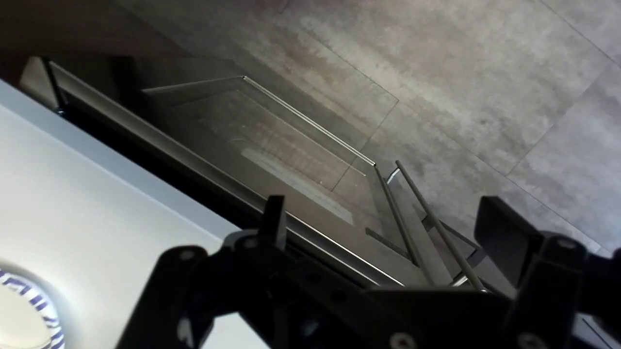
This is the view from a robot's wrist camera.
the spot at pixel (357,88) vs the spot at pixel (251,170) closest = spot at pixel (251,170)
the spot at pixel (335,236) vs the spot at pixel (128,251) nearer = spot at pixel (128,251)
the spot at pixel (57,149) distance to camera (inches) = 12.5
camera range to the spot at pixel (589,137) (inches) = 45.1
the spot at pixel (607,42) z-depth (inches) = 41.6
